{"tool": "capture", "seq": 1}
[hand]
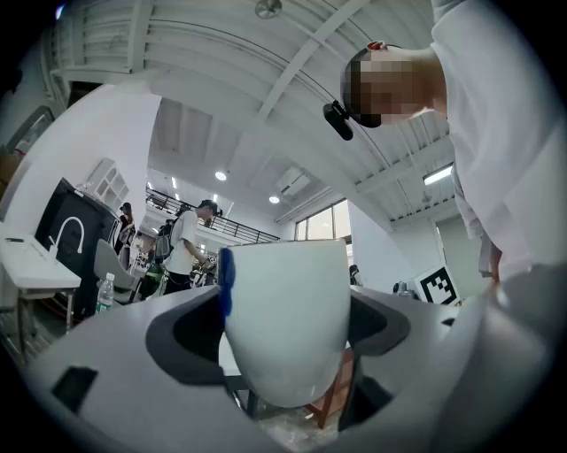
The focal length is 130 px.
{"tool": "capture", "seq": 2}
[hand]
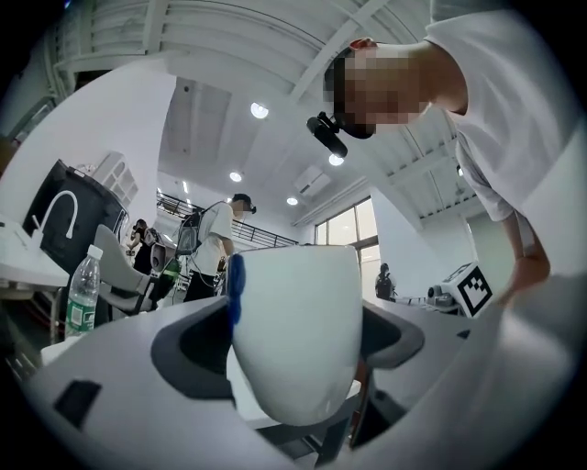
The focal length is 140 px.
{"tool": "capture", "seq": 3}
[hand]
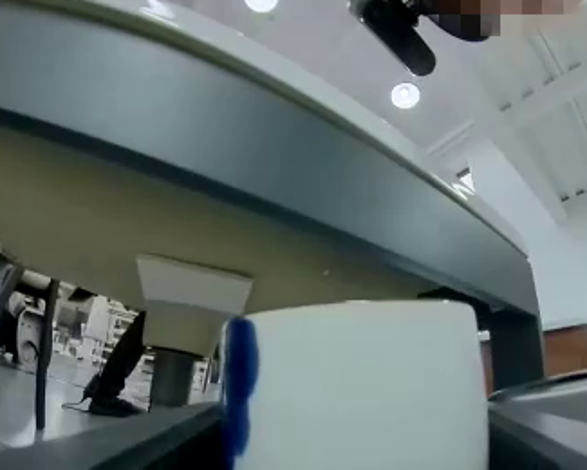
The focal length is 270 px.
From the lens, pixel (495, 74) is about 173cm away.
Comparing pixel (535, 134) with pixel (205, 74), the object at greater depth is pixel (535, 134).
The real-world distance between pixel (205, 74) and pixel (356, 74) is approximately 549cm.
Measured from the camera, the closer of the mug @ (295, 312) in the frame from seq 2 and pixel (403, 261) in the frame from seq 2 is the mug @ (295, 312) in the frame from seq 2.
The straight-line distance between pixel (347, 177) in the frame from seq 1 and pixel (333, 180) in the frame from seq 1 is 30cm.
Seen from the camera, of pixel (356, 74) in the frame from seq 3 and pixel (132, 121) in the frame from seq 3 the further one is pixel (356, 74) in the frame from seq 3.
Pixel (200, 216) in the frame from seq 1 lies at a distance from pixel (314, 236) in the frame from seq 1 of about 523cm.
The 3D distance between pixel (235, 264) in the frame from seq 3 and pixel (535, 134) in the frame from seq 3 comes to 319cm.
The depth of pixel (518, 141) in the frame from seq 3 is 199cm.
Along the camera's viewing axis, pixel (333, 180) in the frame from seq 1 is 187cm out.
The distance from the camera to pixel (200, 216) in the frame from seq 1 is 136cm.
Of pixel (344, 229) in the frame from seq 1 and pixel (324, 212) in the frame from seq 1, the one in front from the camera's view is pixel (344, 229) in the frame from seq 1.
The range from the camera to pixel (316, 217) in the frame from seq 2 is 672cm.
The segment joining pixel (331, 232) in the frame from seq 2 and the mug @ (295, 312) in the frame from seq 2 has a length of 639cm.
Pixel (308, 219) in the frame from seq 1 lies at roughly 676cm from the camera.
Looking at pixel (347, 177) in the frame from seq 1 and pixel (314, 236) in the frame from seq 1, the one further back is pixel (314, 236) in the frame from seq 1.
